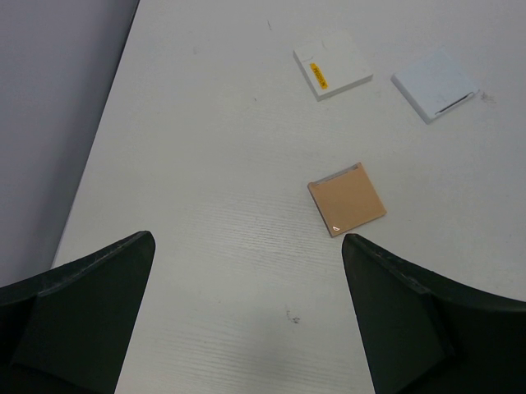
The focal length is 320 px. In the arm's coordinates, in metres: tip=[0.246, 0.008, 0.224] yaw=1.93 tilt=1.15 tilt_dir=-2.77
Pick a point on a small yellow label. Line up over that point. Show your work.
Small yellow label: pixel (315, 67)
Going straight down, the gripper lands at: (262, 269)
Gap right in the image ≈ 0.068 m
Gap up in the image ≈ 0.246 m
Image right, in the arm's axes = (cos(yaw), sin(yaw)) = (cos(1.93), sin(1.93)) = (-0.352, 0.936)
Image up, in the arm's axes = (-sin(yaw), cos(yaw)) = (-0.936, -0.352)
Move = gap right × image right + gap up × image up = 0.068 × (-0.352, 0.936) + 0.246 × (-0.936, -0.352) = (-0.254, -0.023) m
Target = tip + move = (0.246, 0.008) + (-0.254, -0.023) = (-0.008, -0.015) m
Length of the move = √((-0.254)² + (-0.023)²) = 0.255 m
Lined up before moving (within 0.02 m)? 0.255 ≥ 0.02, so no
